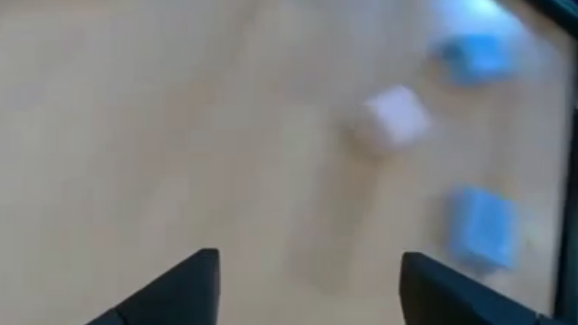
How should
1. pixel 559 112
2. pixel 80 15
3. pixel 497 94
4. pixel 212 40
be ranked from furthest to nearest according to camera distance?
pixel 559 112 > pixel 497 94 > pixel 212 40 > pixel 80 15

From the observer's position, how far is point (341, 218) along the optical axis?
348 mm

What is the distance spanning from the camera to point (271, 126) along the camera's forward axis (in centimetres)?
35.3

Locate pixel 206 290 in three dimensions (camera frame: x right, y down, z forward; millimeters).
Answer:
(-16, 24, 88)

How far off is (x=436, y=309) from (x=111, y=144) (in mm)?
251

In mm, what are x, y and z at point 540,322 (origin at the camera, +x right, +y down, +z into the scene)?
(37, 24, 72)

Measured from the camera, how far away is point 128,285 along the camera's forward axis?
0.873ft

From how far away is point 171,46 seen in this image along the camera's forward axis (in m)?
0.342

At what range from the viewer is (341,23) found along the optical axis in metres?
0.429

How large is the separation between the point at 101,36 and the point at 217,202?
137 mm

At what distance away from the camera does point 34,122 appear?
279 millimetres

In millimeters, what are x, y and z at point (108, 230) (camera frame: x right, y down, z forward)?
(-106, 40, 273)

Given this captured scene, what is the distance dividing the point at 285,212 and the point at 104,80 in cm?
14.8

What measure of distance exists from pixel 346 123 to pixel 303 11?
10.6cm

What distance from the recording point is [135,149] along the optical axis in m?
0.300

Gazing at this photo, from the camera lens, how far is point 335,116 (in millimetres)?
384

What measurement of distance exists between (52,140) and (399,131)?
241 mm

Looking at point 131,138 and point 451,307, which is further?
point 131,138

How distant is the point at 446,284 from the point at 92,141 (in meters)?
0.255

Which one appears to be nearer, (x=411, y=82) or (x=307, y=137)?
(x=307, y=137)

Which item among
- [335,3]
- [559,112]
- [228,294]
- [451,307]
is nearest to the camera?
[451,307]

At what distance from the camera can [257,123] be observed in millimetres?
348

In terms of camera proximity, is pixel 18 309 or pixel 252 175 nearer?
pixel 18 309
